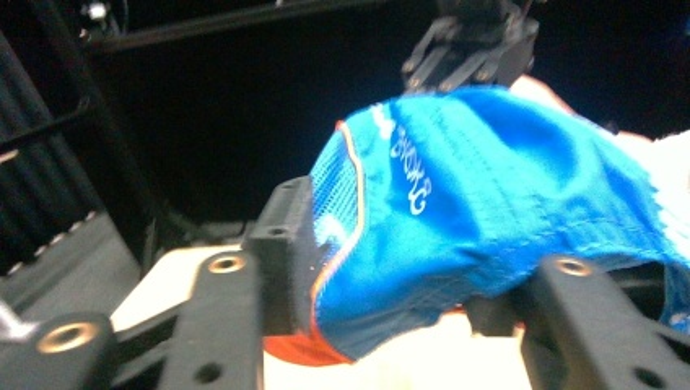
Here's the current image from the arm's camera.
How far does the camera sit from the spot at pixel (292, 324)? 0.08 meters
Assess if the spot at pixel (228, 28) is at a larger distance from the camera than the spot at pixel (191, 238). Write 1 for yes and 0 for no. 0
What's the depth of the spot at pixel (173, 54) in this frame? 1.29 meters
